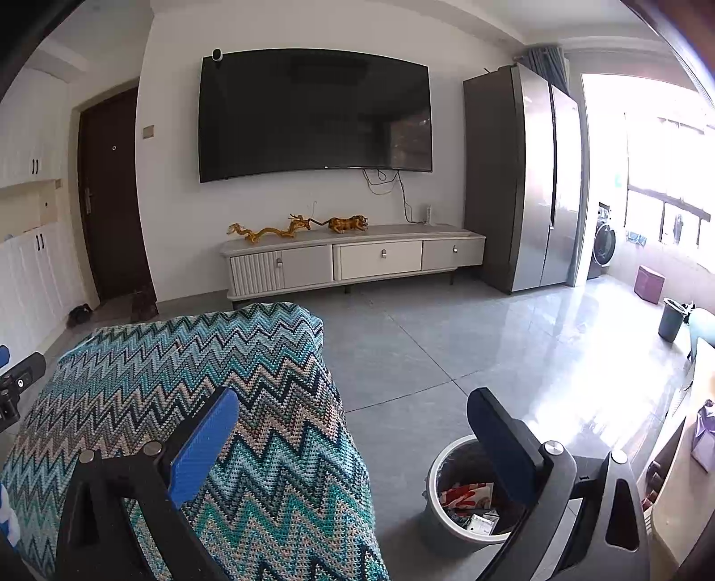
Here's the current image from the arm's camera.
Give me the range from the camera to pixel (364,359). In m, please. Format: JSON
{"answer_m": 1.2}
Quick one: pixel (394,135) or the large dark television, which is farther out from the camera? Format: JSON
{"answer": "pixel (394,135)"}
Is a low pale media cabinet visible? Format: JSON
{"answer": true}
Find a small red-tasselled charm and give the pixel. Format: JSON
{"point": null}
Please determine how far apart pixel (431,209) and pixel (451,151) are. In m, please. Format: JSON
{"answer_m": 0.5}
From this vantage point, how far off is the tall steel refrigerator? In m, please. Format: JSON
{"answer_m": 1.4}
